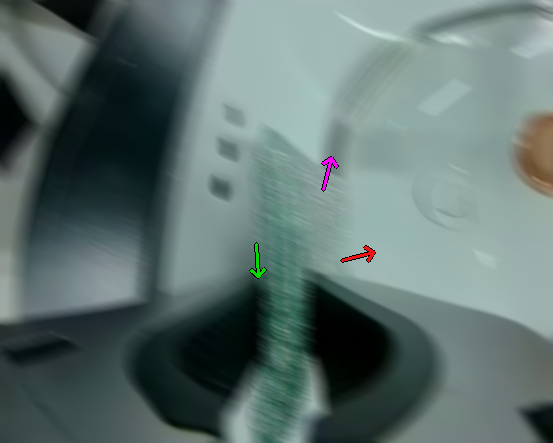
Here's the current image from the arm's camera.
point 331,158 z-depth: 190 mm.
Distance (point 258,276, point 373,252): 144 mm.
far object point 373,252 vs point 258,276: Point 373,252.
